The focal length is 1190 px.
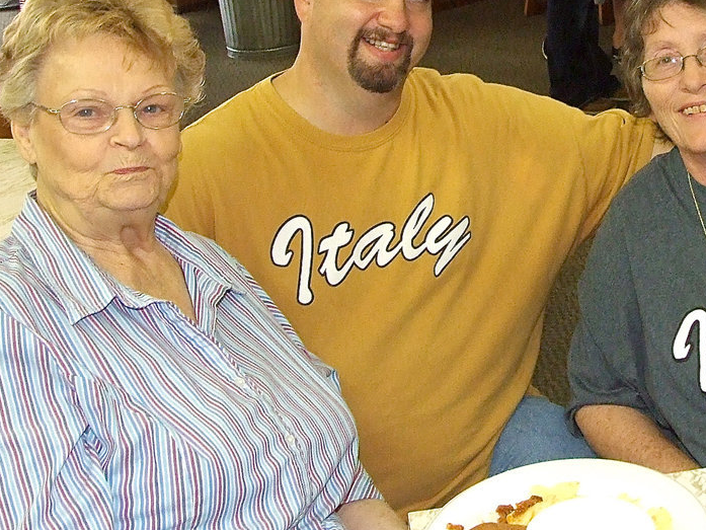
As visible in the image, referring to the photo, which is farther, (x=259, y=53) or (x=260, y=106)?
(x=259, y=53)

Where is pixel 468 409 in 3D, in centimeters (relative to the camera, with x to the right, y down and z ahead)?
(19, 23, 191)

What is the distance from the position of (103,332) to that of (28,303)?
90 mm

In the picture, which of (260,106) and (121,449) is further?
(260,106)

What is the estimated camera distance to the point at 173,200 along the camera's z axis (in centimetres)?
183

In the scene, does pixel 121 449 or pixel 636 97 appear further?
pixel 636 97

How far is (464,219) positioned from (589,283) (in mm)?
242

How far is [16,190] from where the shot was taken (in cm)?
237

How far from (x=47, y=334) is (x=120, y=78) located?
0.33 metres

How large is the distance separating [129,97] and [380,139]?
21.4 inches

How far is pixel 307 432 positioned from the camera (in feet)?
4.83

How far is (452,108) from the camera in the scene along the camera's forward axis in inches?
77.7

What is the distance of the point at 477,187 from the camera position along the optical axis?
75.0 inches

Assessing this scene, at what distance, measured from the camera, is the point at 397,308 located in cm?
185

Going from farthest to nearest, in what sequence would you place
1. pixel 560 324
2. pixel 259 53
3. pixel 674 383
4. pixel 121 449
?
pixel 259 53
pixel 560 324
pixel 674 383
pixel 121 449

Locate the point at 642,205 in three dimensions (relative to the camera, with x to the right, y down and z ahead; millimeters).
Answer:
(427, -88, 1732)

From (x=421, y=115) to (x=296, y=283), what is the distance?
1.16ft

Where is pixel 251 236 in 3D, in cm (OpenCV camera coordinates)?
(-15, -4, 185)

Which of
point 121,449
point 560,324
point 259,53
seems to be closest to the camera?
point 121,449

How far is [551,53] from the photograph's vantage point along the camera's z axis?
16.8ft

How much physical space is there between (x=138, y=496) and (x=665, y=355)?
30.3 inches

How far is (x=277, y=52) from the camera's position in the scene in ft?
22.0

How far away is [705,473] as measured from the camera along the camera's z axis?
50.4 inches
